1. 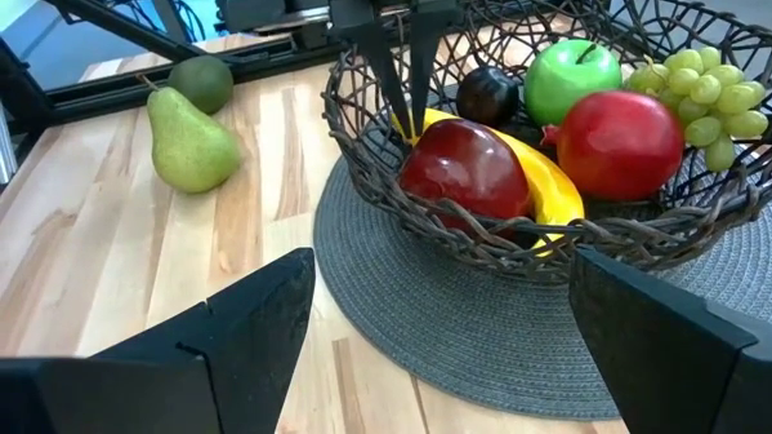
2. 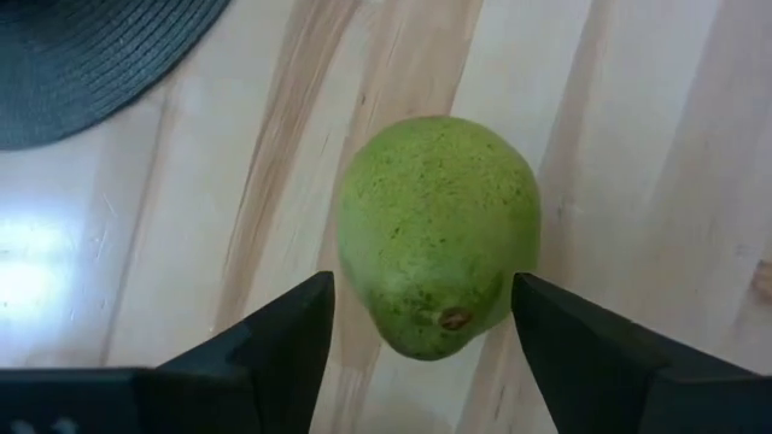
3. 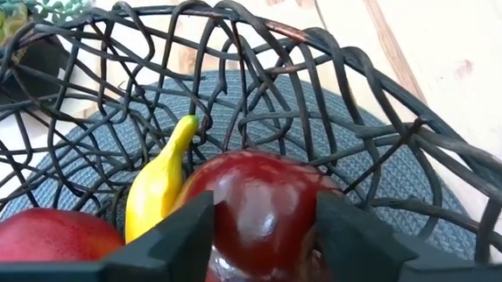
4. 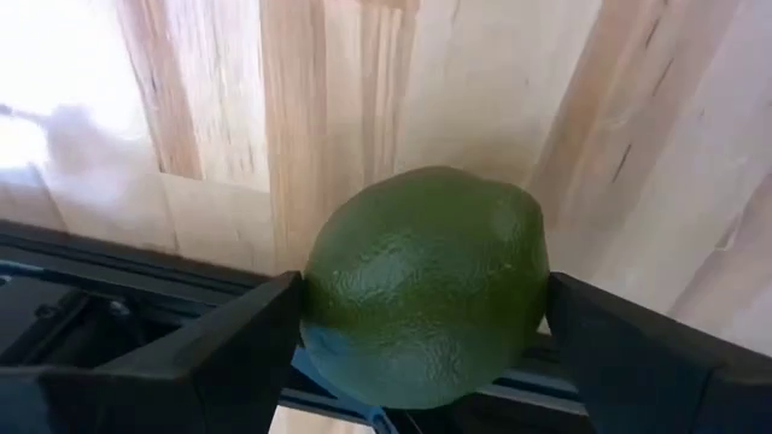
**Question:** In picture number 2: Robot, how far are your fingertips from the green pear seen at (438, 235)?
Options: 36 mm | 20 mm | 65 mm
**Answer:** 20 mm

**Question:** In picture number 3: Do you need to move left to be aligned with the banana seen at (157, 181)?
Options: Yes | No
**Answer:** Yes

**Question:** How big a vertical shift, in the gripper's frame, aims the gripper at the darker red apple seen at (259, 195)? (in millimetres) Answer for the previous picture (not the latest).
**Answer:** up: 8 mm

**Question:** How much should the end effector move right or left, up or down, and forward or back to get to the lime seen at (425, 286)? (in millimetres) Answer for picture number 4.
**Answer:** left: 2 mm, up: 12 mm, back: 20 mm

